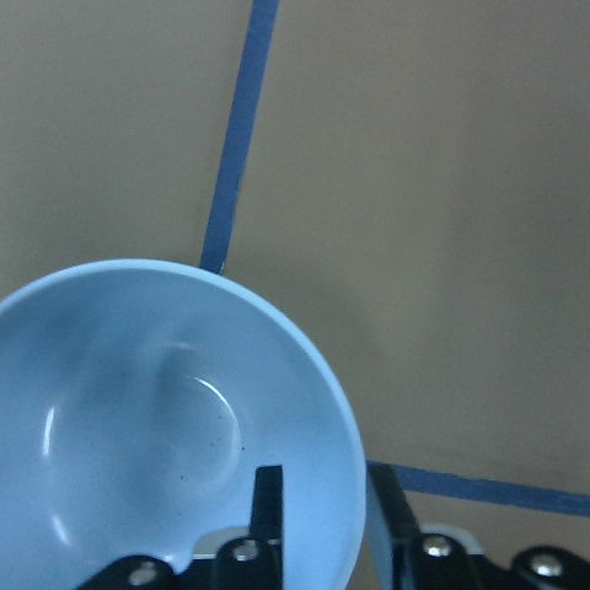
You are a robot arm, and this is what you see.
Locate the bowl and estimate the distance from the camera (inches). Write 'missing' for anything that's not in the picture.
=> (130,430), 8.3 in
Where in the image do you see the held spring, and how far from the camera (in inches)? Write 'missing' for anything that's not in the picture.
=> missing
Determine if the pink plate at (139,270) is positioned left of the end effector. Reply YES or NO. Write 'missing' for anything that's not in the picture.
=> missing
